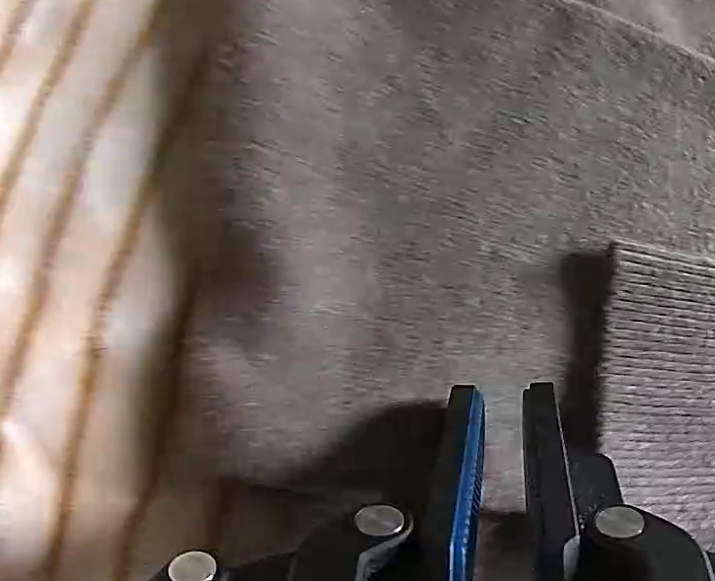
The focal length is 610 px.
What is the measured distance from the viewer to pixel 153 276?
0.481 ft

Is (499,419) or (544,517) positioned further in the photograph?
(499,419)

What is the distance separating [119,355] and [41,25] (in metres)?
0.095

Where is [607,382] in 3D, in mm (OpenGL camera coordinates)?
(60, -23, -137)

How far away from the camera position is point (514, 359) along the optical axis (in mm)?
140

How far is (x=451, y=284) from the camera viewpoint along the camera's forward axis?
0.144 m

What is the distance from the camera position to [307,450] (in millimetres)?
130

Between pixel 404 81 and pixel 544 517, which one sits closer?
pixel 544 517

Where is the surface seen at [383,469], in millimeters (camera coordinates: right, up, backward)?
(5, -40, -131)

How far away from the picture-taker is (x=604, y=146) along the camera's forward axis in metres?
0.158

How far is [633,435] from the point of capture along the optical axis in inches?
5.20

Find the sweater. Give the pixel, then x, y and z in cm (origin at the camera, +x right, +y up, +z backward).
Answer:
(503, 122), at (3.8, 4.5, -15.4)

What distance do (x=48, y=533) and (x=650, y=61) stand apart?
0.215 m

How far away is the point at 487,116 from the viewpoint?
6.07 inches

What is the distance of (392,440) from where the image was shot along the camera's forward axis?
0.133 m

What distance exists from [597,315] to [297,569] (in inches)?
4.10

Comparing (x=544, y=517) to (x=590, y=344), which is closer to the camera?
(x=544, y=517)

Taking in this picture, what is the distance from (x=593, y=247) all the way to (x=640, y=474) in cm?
6.1
